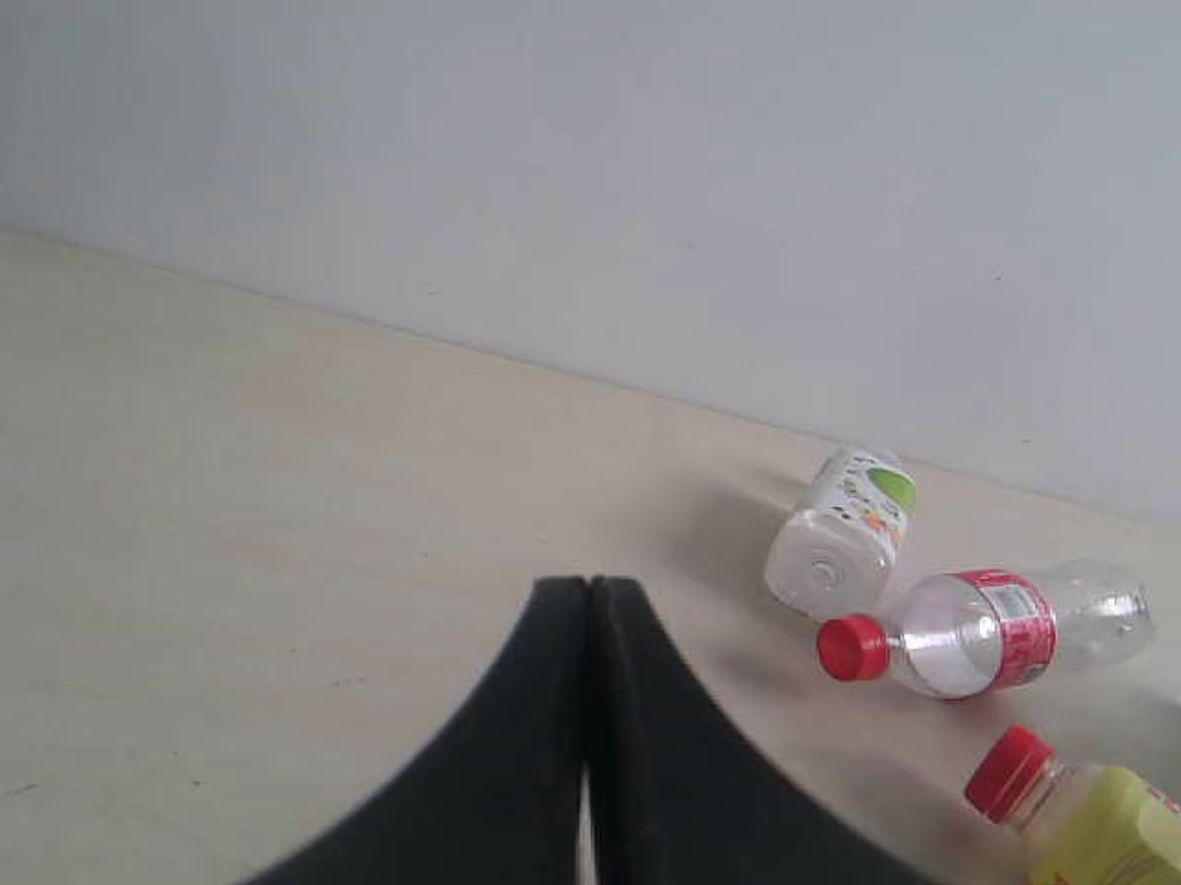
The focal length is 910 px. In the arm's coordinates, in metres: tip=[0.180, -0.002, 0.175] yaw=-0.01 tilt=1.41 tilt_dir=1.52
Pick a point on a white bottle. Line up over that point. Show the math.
White bottle: pixel (835, 552)
Spot straight below the gripper: below the picture
Gap right in the picture ≈ 0.189 m
Gap up in the picture ≈ 0.298 m
Picture right, in the arm's axes = (cos(yaw), sin(yaw)) = (cos(-0.01), sin(-0.01)) = (1.000, -0.010)
Picture up, in the arm's axes = (-sin(yaw), cos(yaw)) = (0.010, 1.000)
Move = gap right · picture right + gap up · picture up = 0.189 · (1.000, -0.010) + 0.298 · (0.010, 1.000) = (0.192, 0.296) m
Goal = tip + move = (0.180, -0.002) + (0.192, 0.296) = (0.372, 0.294) m
Distance to move = √(0.192² + 0.296²) = 0.353 m
Lined up before the move (within 0.02 m)? 0.353 ≥ 0.02, so no
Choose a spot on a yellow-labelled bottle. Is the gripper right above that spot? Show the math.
Yellow-labelled bottle: pixel (1093, 825)
Spot straight below the gripper: below the picture
Gap right in the picture ≈ 0.256 m
Gap up in the picture ≈ 0.144 m
Picture right, in the arm's axes = (cos(yaw), sin(yaw)) = (cos(-0.01), sin(-0.01)) = (1.000, -0.010)
Picture up, in the arm's axes = (-sin(yaw), cos(yaw)) = (0.010, 1.000)
Move = gap right · picture right + gap up · picture up = 0.256 · (1.000, -0.010) + 0.144 · (0.010, 1.000) = (0.257, 0.141) m
Goal = tip + move = (0.180, -0.002) + (0.257, 0.141) = (0.437, 0.139) m
Distance to move = √(0.257² + 0.141²) = 0.293 m
Lined up (within 0.02 m)? 0.293 ≥ 0.02, so no
